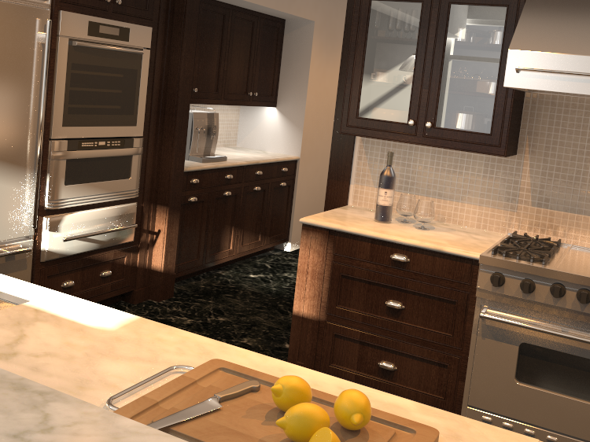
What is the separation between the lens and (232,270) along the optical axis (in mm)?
5823

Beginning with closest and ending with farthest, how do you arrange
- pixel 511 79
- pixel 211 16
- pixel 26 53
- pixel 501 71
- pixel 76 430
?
pixel 76 430
pixel 511 79
pixel 501 71
pixel 26 53
pixel 211 16

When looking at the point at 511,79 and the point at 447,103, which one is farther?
the point at 447,103

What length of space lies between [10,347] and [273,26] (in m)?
4.97

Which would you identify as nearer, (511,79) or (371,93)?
(511,79)

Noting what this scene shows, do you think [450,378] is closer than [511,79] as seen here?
No

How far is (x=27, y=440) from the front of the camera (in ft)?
3.11

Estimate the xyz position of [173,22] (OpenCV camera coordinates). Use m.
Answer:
(-0.81, -1.32, 4.54)

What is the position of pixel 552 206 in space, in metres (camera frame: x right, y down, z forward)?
(1.34, -0.07, 3.58)

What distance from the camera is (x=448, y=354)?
3.32 meters

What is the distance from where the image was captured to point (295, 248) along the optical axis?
6.73 metres

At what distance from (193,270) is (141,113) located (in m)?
1.38

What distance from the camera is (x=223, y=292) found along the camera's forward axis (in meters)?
5.22

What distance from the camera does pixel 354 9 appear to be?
363cm

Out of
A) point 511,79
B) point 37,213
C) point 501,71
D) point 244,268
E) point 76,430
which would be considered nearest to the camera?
point 76,430

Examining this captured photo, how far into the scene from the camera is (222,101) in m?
5.69

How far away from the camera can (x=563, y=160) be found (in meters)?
3.52

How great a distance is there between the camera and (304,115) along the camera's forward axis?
20.9 feet

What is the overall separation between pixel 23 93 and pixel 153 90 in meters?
1.03

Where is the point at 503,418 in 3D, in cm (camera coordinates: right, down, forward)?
(94, 89, 322)

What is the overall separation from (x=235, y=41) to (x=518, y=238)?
10.4 ft

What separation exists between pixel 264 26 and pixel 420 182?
282cm

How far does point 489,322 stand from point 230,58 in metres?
3.38
